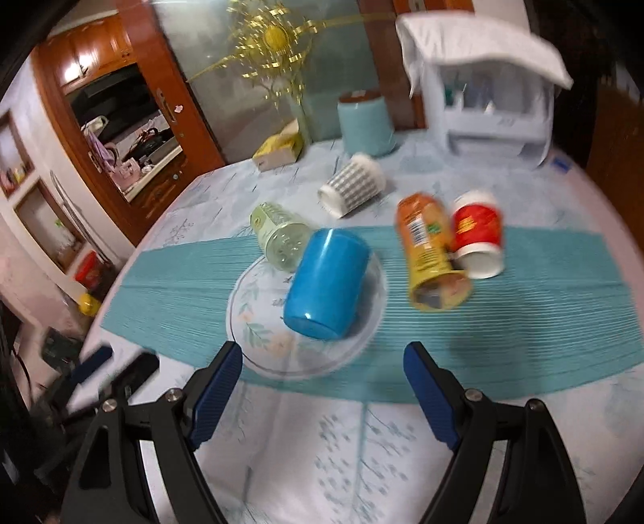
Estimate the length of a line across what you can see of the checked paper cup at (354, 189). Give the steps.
Real size ≈ 6.1 cm
Edges: (337, 172), (367, 202)
Apparent size = √((367 − 337)² + (202 − 172)²) = 42 px
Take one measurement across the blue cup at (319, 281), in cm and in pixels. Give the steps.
Real size ≈ 6.8 cm
Edges: (294, 273), (360, 294)
Apparent size = √((360 − 294)² + (294 − 273)²) = 69 px
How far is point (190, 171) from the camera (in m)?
1.502
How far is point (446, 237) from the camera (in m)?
0.217
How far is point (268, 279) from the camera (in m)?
0.322
